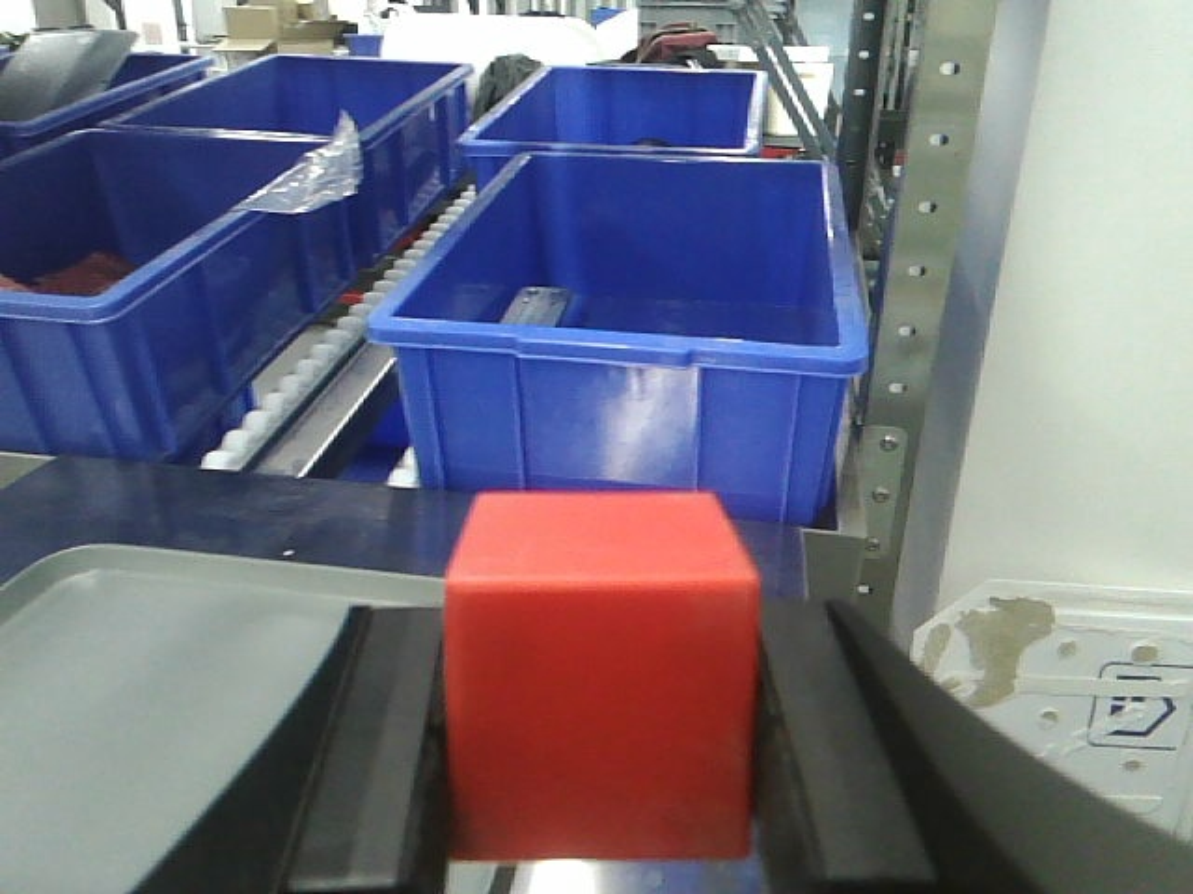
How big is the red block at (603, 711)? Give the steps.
True size ≈ 4.3 cm
Edges: (603, 494), (603, 857)
Apparent size = 857 − 494 = 363 px
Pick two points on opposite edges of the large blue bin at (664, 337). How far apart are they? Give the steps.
True size ≈ 33.3 cm
Edges: (369, 327), (865, 344)
Apparent size = √((865 − 369)² + (344 − 327)²) = 496 px
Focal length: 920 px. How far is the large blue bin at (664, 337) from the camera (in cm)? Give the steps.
Depth = focal length × true size / apparent size = 920 × 33.3 / 496 = 61.8 cm
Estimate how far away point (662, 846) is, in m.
0.108
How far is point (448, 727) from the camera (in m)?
0.096
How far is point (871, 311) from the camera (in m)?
0.847
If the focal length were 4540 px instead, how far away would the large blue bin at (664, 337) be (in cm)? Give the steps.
Depth = focal length × true size / apparent size = 4540 × 33.3 / 496 = 304.8 cm
